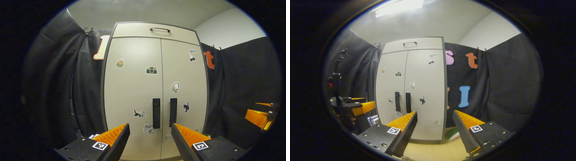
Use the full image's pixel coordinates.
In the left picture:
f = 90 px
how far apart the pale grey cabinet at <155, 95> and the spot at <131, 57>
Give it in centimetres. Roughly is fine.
22 centimetres

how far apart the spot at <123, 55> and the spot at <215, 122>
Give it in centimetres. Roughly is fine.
148 centimetres

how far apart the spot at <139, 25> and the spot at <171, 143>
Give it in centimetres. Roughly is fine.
76 centimetres

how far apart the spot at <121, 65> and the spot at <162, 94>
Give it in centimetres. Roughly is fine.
23 centimetres

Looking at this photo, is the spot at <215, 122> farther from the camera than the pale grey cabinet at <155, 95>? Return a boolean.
True

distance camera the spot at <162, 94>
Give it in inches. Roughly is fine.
14 inches

